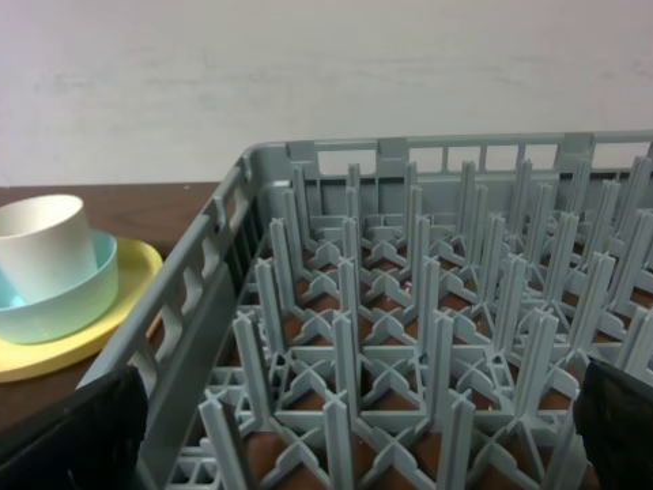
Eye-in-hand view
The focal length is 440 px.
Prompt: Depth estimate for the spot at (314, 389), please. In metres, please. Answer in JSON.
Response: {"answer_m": 0.294}

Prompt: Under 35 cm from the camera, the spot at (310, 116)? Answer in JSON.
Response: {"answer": false}

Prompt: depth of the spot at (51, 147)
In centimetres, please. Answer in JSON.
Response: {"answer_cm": 65.5}

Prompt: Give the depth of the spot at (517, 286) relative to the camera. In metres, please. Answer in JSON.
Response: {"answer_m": 0.274}

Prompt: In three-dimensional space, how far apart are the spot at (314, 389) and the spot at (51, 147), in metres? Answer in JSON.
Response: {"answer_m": 0.580}

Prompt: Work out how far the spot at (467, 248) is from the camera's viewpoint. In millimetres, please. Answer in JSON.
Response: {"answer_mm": 415}

